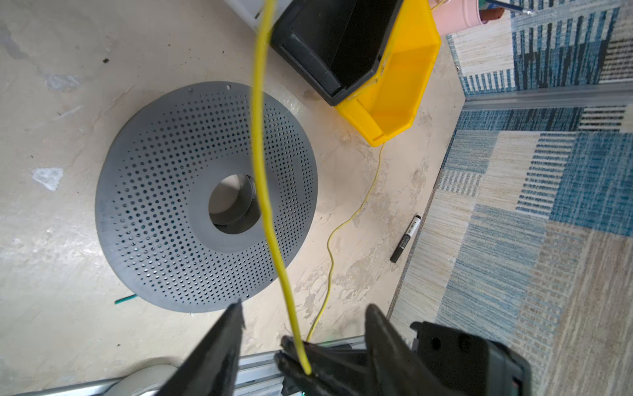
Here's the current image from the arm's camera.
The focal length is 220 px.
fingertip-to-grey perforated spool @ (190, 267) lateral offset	10 cm left
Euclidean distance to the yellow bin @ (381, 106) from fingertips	38 cm
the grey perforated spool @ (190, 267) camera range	19 cm
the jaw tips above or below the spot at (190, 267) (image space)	below
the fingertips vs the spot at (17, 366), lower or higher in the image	higher
